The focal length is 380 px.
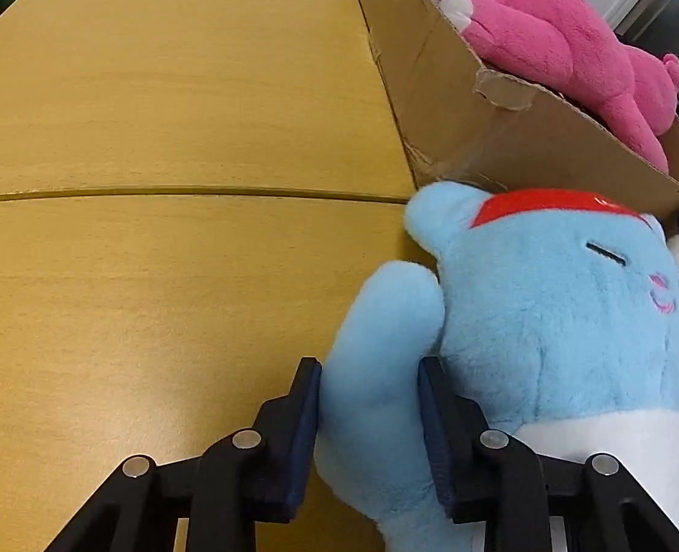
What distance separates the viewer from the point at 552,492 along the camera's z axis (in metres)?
0.061

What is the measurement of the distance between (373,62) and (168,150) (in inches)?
6.17

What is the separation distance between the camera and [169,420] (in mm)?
107

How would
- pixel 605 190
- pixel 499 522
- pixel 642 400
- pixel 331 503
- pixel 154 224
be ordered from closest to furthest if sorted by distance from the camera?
pixel 499 522, pixel 642 400, pixel 331 503, pixel 154 224, pixel 605 190

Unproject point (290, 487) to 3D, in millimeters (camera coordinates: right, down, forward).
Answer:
(-11, 44, 69)

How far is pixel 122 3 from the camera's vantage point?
0.634 ft

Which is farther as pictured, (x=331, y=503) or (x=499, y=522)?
(x=331, y=503)

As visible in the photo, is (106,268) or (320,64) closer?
(106,268)

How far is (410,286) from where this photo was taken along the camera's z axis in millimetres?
106

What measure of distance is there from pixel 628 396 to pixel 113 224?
188 mm

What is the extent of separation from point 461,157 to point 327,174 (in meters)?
0.062

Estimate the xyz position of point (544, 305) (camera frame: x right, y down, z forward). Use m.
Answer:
(0.059, 0.009, 0.096)

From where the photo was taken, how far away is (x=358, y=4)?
0.273 m

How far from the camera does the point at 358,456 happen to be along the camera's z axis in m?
0.101

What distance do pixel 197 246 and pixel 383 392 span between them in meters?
0.088

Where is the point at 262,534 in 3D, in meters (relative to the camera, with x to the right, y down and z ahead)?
(-0.027, 0.085, 0.100)

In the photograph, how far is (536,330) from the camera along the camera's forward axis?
3.67 inches

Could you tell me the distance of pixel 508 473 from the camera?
6.3 centimetres

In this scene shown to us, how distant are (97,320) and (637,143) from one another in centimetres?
47.9

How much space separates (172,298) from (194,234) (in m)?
0.028

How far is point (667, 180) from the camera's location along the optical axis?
153 mm

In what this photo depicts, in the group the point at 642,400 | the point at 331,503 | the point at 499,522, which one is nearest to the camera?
the point at 499,522

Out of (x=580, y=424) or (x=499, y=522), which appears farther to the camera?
(x=580, y=424)
